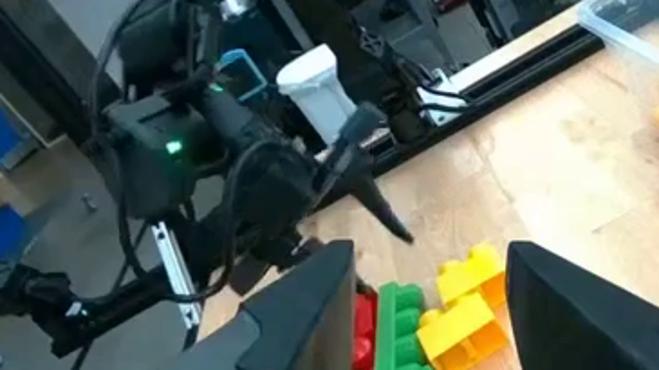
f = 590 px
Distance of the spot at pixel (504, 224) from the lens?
59.6cm
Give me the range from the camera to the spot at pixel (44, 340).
353.1cm
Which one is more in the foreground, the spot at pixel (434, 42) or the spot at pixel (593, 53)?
the spot at pixel (593, 53)
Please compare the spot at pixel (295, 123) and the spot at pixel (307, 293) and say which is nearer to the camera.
the spot at pixel (307, 293)
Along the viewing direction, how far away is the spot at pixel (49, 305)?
91.1cm
